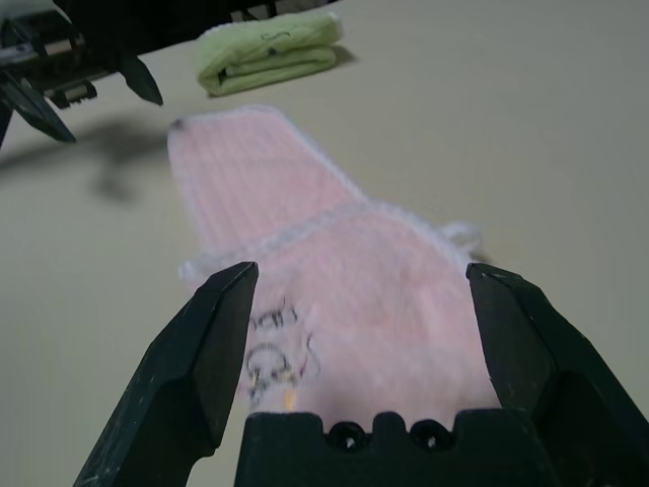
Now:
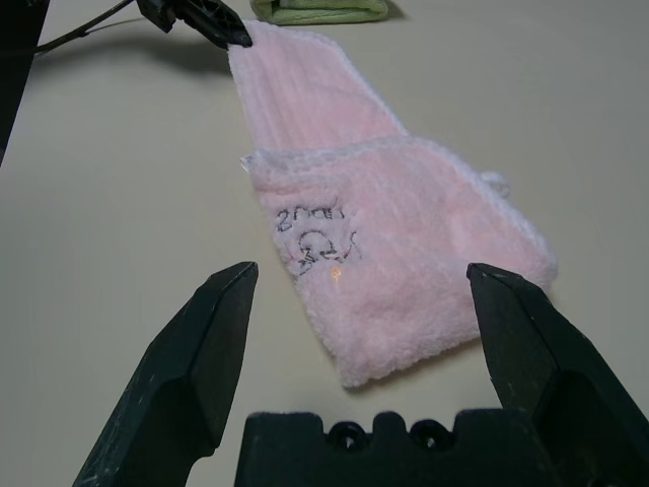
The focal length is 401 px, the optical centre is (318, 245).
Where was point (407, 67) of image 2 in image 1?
[356, 114]
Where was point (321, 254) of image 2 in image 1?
[273, 375]
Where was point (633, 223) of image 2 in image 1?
[635, 244]
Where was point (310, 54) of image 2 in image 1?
[252, 126]
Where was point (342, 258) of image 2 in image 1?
[297, 376]
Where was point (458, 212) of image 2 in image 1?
[426, 285]
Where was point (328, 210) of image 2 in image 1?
[277, 314]
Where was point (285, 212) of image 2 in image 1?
hidden
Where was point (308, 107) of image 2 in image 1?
[253, 187]
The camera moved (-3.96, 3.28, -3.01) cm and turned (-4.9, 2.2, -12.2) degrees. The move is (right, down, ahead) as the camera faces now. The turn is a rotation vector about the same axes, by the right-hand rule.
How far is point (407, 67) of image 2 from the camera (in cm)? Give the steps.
In image 1: (356, 114)
Lens distortion: small
Corrected for the turn = (356, 114) rotated by (4.9, -2.2, 12.2) degrees = (373, 86)
Shift in x = 373 - 407 = -34 px
Pixels from centre = 373 - 318 = 55 px
Depth = (focal length * move right - pixels from centre * move ahead) / shift = (401 * (-3.96) - 55 * (-3.01)) / (-34) = (-1587.96 - (-165.55)) / (-34) = -1422.41 / (-34) = 41.8 cm
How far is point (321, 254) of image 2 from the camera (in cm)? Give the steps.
In image 1: (273, 375)
Lens distortion: small
Corrected for the turn = (273, 375) rotated by (4.9, -2.2, 12.2) degrees = (236, 325)
Shift in x = 236 - 321 = -85 px
Pixels from centre = 236 - 318 = -82 px
Depth = (focal length * move right - pixels from centre * move ahead) / shift = (401 * (-3.96) - (-82) * (-3.01)) / (-85) = (-1587.96 - 246.82) / (-85) = -1834.78 / (-85) = 21.6 cm
